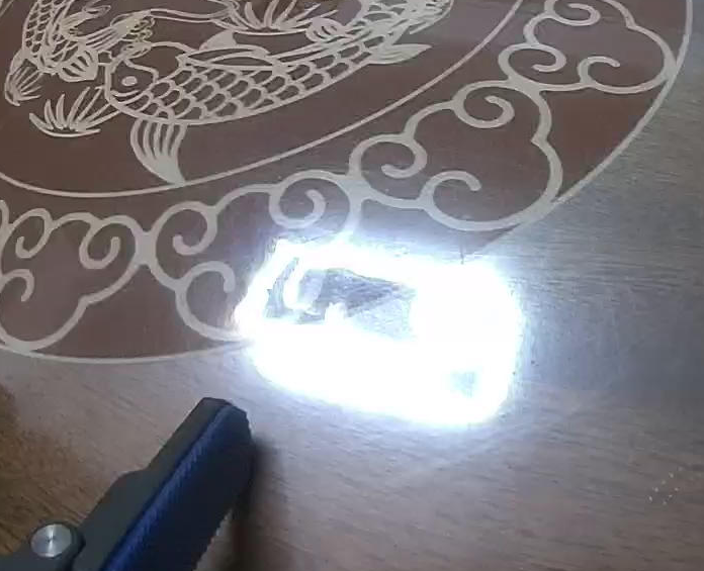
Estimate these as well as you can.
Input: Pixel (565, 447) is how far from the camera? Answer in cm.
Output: 12.2
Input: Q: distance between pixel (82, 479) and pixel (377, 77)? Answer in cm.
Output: 14.6
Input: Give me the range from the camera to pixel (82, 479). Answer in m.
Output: 0.142
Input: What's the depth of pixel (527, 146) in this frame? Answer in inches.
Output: 6.5
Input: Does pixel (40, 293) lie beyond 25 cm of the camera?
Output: No.
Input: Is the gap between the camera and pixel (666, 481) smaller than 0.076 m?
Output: No.
